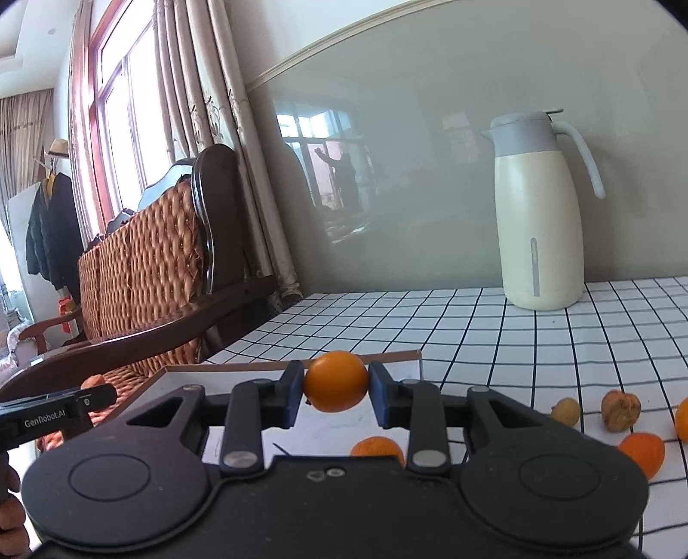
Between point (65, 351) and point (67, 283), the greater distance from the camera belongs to point (67, 283).
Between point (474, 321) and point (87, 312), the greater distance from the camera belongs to point (87, 312).
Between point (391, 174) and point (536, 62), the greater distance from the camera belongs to point (391, 174).
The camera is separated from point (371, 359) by 30.8 centimeters.
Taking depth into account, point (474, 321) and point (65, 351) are 61.0 centimeters apart.
